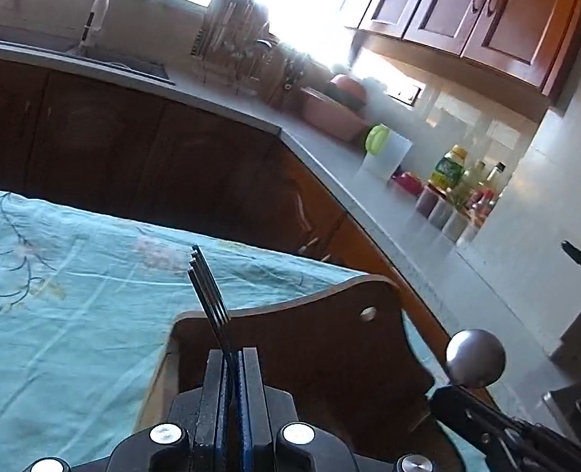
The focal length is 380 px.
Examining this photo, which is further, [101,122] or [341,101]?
[341,101]

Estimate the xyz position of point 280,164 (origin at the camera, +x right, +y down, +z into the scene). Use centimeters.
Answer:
(-2.8, -21.4, 113.8)

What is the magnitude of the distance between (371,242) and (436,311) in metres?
0.21

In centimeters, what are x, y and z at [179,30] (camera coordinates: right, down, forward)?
(-40.8, -83.0, 133.9)

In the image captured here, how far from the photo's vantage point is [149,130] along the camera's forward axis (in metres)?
1.03

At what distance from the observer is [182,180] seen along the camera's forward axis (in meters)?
1.16

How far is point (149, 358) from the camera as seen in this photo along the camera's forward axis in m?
0.28

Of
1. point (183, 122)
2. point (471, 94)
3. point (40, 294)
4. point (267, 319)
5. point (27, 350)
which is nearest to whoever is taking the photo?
point (267, 319)

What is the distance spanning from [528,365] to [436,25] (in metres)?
1.02

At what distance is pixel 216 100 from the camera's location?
1112mm

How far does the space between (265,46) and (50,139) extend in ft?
2.78

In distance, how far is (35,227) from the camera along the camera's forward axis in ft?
1.08

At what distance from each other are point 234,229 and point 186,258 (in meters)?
0.86

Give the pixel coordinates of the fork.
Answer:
(207, 288)

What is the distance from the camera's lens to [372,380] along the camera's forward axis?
6.68 inches

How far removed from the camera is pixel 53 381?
0.22 meters

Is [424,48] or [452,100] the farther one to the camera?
[452,100]

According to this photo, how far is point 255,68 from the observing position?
1.41m
